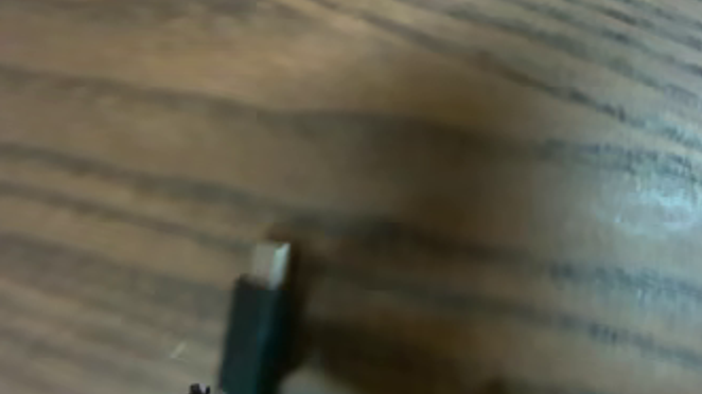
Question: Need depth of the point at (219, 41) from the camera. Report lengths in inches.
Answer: 4.9 in

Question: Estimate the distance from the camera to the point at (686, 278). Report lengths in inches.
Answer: 4.1 in

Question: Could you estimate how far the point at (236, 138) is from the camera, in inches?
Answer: 4.8 in

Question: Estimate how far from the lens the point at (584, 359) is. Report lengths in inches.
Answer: 4.3 in

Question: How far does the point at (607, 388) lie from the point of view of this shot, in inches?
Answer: 4.2 in

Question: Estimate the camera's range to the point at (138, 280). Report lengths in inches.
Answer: 5.0 in

